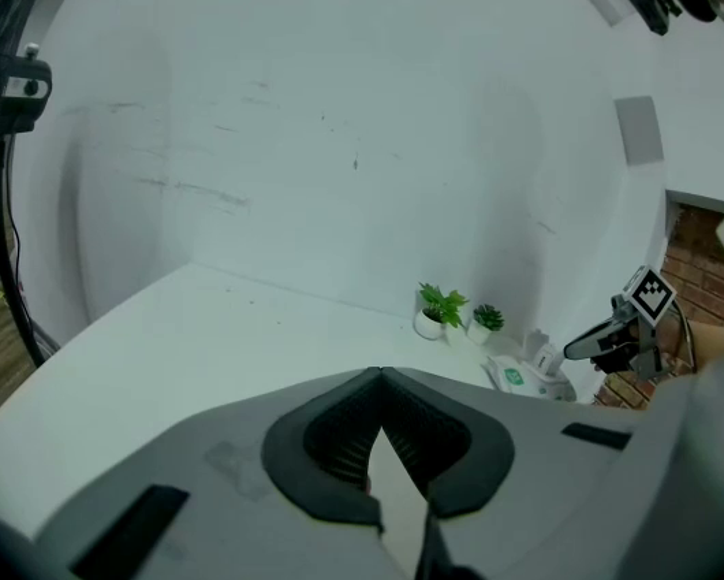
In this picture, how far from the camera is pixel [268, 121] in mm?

Approx. 257mm.

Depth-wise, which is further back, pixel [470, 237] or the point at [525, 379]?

Pixel [470, 237].

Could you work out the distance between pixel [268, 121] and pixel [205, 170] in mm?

Approx. 139mm.

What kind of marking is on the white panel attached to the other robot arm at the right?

It has a black and white square marker pattern, like a fiducial tag.

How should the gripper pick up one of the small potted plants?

Grip it gently by the pot rather than the leaves, and keep it upright.

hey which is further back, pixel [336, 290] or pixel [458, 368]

Pixel [336, 290].

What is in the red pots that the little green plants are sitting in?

The pots holding the green plants are white, not red, and what fills them can't be clearly seen.

